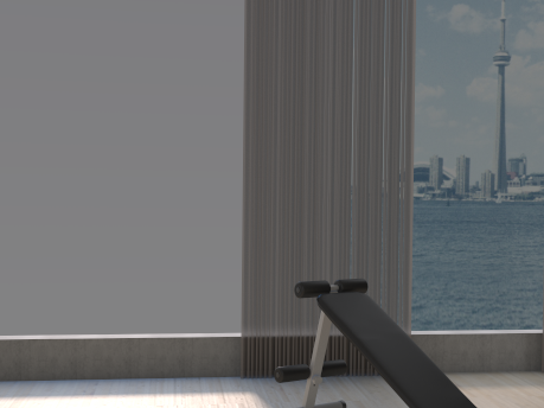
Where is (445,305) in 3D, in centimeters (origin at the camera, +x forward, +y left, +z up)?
(3670, -611, -358)

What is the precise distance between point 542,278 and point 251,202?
3007 centimetres

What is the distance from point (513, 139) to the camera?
35661 mm

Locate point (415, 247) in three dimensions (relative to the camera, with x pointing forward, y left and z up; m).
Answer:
(37.15, -5.11, -1.54)

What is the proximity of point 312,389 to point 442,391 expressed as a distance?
91 centimetres

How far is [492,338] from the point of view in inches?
276

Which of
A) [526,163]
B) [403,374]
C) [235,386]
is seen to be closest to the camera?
[403,374]

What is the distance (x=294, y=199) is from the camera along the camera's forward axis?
680cm

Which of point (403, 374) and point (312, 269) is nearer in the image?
point (403, 374)

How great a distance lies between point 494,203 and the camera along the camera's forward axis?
35929 millimetres

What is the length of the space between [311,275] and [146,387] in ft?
4.09

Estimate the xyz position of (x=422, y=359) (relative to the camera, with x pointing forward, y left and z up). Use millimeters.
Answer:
(5005, -724, -751)

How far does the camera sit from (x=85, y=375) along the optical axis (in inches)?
267

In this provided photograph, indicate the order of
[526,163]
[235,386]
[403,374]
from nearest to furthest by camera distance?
[403,374] → [235,386] → [526,163]

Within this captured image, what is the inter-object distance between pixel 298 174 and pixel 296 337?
105 centimetres

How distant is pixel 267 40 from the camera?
6.81m

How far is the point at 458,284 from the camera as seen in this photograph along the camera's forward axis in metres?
36.5

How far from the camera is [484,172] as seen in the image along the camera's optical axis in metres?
36.1

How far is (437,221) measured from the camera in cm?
3681

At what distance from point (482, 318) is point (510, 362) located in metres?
29.8

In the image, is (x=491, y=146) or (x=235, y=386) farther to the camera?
(x=491, y=146)

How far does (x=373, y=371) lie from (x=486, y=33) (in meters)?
30.7

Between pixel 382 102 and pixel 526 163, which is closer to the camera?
pixel 382 102
